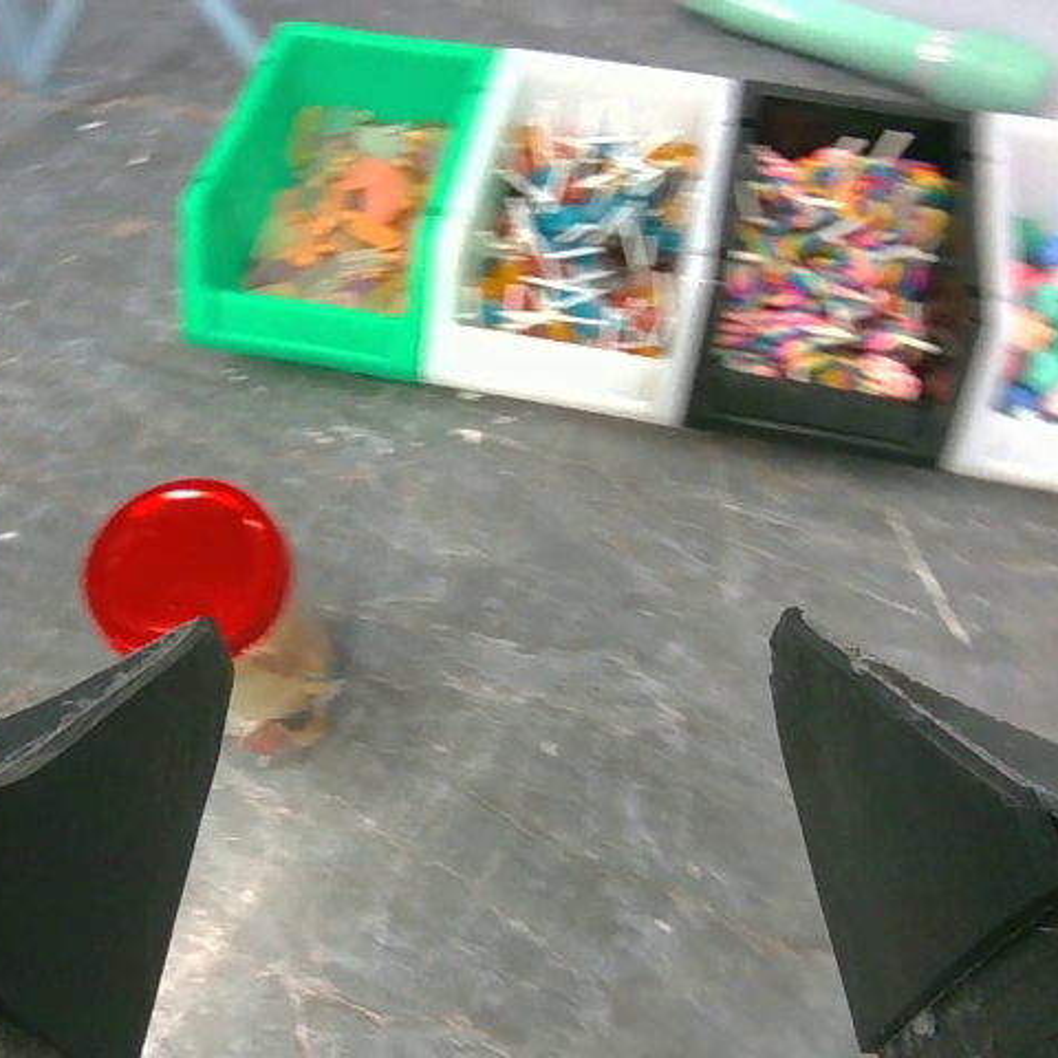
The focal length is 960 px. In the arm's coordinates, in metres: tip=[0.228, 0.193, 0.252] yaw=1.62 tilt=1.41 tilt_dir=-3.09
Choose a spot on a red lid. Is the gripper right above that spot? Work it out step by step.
Red lid: at (186, 560)
Going straight down, the gripper lands at: (511, 900)
Gap right in the image ≈ -0.100 m
Gap up in the image ≈ 0.081 m
Image right, in the arm's axes = (cos(yaw), sin(yaw)) = (cos(1.62), sin(1.62)) = (-0.049, 0.999)
Image up, in the arm's axes = (-sin(yaw), cos(yaw)) = (-0.999, -0.049)
Move = gap right × image right + gap up × image up = -0.100 × (-0.049, 0.999) + 0.081 × (-0.999, -0.049) = (-0.076, -0.104) m
Target = tip + move = (0.228, 0.193) + (-0.076, -0.104) = (0.152, 0.089) m
Length of the move = √((-0.076)² + (-0.104)²) = 0.129 m
Lined up (within 0.02 m)? 0.129 ≥ 0.02, so no
